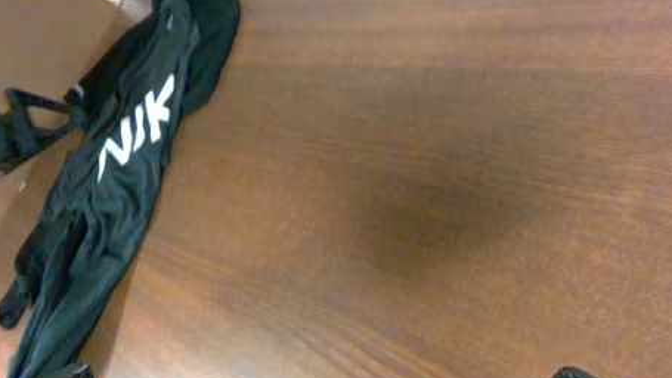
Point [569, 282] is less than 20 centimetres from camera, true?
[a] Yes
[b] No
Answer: b
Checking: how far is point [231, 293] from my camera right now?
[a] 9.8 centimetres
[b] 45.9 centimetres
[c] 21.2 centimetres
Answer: b
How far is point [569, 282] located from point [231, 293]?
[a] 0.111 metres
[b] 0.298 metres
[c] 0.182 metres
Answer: b
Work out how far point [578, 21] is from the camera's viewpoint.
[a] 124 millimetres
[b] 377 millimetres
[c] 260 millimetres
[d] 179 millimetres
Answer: b
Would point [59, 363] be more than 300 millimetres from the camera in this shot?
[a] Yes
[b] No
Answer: a
